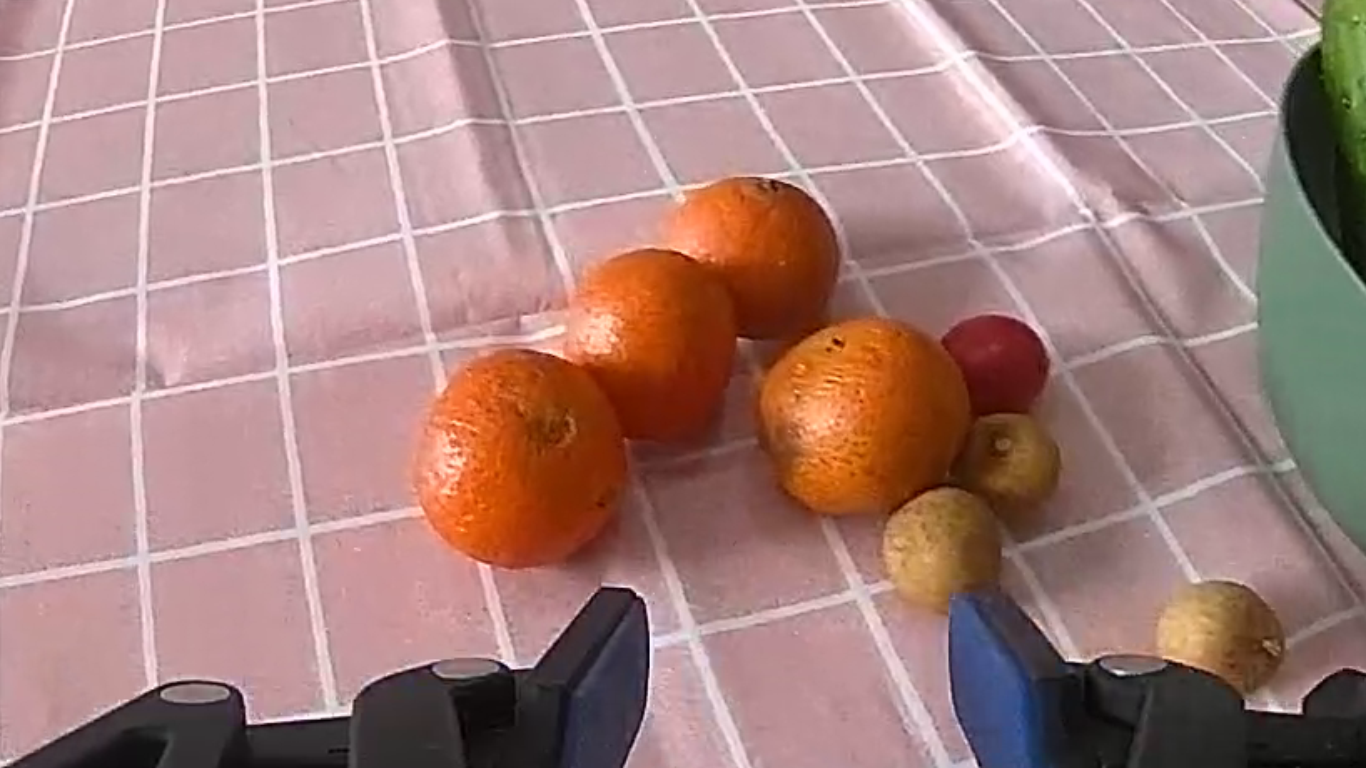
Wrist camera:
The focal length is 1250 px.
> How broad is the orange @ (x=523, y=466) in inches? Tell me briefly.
Best guess: 1.7 in.
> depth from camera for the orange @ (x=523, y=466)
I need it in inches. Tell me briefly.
About 9.5 in.
